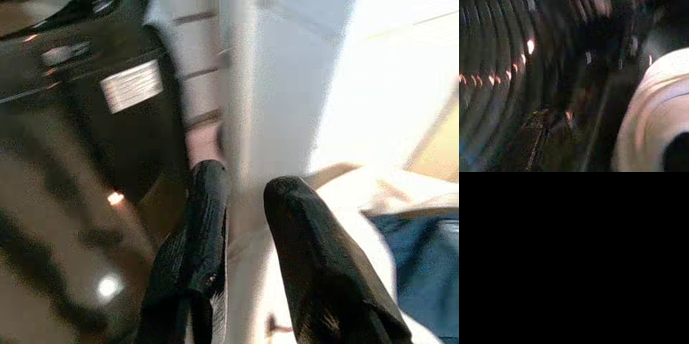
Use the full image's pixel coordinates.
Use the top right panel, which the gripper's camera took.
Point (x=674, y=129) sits 8 cm from the camera.
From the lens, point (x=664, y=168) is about 8 cm away.
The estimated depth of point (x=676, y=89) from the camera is 8 cm.
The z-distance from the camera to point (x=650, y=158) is 8 cm.
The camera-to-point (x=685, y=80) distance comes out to 8 cm.
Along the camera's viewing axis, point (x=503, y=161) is 7 cm out.
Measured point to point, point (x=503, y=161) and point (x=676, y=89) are 6 cm apart.
